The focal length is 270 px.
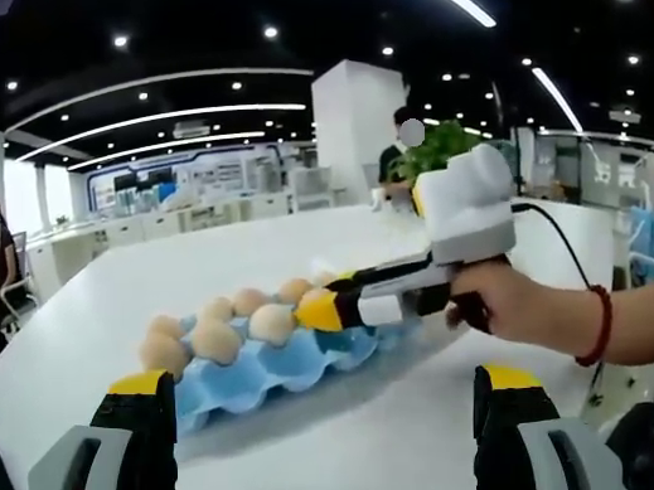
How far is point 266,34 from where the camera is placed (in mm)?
2501

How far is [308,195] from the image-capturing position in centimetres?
309.0

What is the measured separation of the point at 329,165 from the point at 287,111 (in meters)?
2.25

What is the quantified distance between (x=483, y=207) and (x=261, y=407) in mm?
215

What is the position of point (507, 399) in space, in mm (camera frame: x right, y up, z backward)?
(64, -54, -67)

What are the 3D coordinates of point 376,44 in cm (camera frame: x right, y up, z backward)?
(68.8, 273.2, -286.6)

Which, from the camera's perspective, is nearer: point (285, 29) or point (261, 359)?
point (261, 359)

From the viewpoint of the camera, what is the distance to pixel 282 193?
2957 mm

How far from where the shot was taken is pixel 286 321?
8.67 inches

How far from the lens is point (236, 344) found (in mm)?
199

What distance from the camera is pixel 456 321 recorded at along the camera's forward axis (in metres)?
0.20

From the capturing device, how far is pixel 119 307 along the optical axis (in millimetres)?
355

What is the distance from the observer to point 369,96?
3.36m

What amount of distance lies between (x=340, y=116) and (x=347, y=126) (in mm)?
236

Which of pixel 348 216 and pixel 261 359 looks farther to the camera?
pixel 348 216

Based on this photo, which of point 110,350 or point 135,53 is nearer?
point 110,350

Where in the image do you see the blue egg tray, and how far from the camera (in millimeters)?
(271, 367), 185 millimeters

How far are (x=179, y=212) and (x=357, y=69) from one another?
3.00 metres
